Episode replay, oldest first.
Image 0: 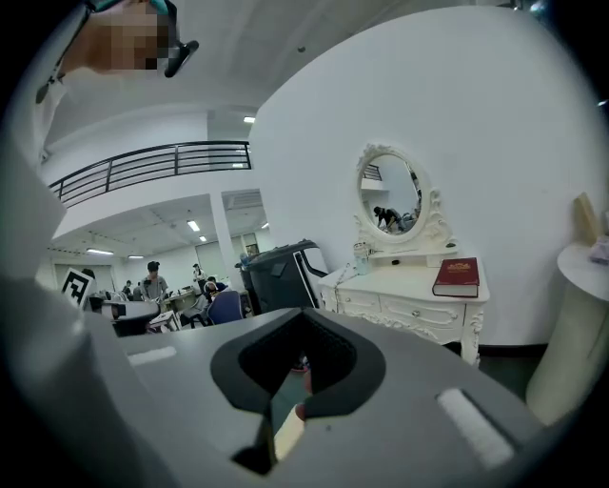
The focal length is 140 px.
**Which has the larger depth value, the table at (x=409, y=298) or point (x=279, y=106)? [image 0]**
Probably point (x=279, y=106).

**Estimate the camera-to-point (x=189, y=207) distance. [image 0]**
Depth: 8.2 ft.

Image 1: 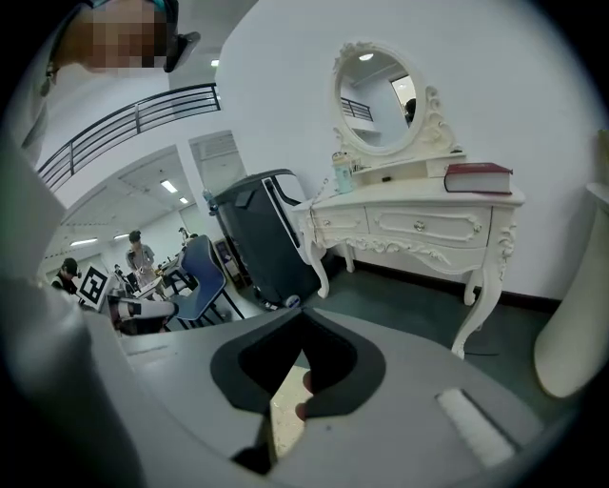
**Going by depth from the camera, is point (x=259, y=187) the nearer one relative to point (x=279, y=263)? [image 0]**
No.

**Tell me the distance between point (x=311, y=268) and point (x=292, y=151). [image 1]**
It comes to 3.4 ft.

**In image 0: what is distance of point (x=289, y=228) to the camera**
Somewhere near 6.6 ft.

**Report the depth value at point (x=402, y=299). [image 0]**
The camera is 1.8 ft from point (x=402, y=299).

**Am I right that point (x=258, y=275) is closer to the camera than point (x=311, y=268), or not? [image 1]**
Yes.

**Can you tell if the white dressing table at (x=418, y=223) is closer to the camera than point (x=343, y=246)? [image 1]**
Yes.

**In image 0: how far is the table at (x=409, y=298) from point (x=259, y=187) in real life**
I'd say 9.3 ft.

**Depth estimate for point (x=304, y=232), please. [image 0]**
5.7 ft.

